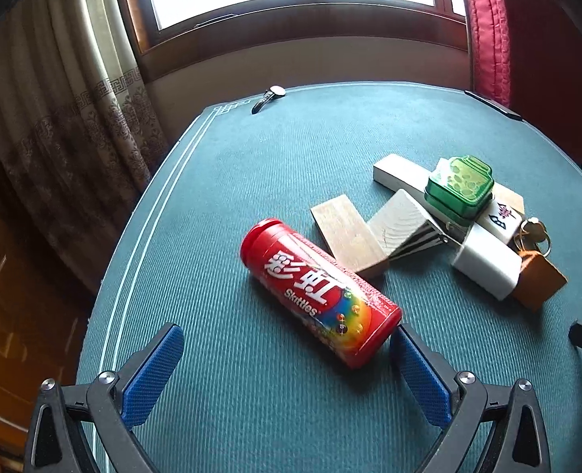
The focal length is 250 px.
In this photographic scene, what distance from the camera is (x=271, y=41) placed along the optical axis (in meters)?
0.529

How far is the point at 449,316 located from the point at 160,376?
5.80 inches

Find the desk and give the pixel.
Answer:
(246, 162)

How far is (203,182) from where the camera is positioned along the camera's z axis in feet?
0.806

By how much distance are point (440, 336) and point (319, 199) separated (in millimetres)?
132

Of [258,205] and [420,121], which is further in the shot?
[420,121]

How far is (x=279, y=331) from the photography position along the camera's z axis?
0.124 meters

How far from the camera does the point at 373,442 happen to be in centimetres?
7.7

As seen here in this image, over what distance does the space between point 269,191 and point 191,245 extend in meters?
0.081

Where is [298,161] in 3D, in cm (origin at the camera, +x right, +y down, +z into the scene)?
(0.8, -7.5, 23.8)

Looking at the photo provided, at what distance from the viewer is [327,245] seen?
146mm

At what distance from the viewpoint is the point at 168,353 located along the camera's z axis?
90mm

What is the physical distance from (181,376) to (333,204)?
14.4 cm

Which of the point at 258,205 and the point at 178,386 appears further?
the point at 258,205

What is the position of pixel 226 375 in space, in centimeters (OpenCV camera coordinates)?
(-3.3, 7.2, 11.0)

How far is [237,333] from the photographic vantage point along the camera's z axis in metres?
0.126

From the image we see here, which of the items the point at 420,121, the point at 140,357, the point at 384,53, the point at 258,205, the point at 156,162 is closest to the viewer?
the point at 140,357

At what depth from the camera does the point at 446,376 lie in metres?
0.062
